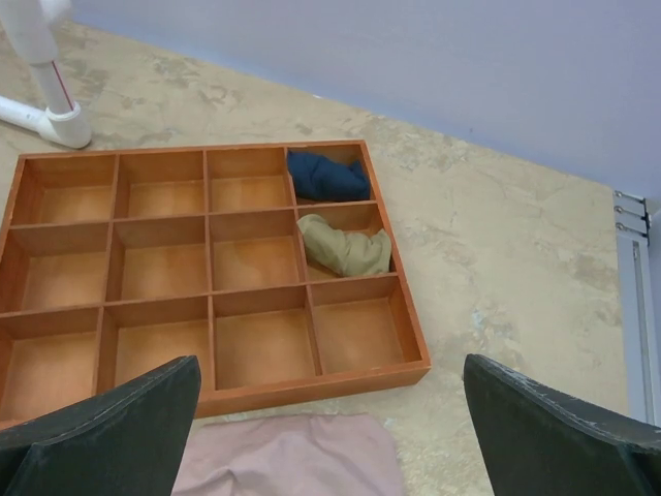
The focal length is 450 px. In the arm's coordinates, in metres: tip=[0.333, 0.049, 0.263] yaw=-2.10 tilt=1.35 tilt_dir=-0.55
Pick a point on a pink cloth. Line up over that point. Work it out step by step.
Pink cloth: at (303, 455)
Going straight down, the gripper lands at: (296, 477)
Offset right in the picture ≈ 0.004 m
Offset up in the picture ≈ 0.015 m
Picture right, in the arm's axes = (cos(yaw), sin(yaw)) = (cos(-2.10), sin(-2.10)) = (-0.505, -0.863)
Picture up, in the arm's axes = (-sin(yaw), cos(yaw)) = (0.863, -0.505)
Move = offset right × picture right + offset up × picture up = 0.004 × (-0.505, -0.863) + 0.015 × (0.863, -0.505) = (0.011, -0.011) m
Goal = tip + move = (0.333, 0.049) + (0.011, -0.011) = (0.344, 0.038) m
Distance to move = √(0.011² + (-0.011)²) = 0.016 m
Already lined up (within 0.02 m)? 0.016 < 0.02, so yes
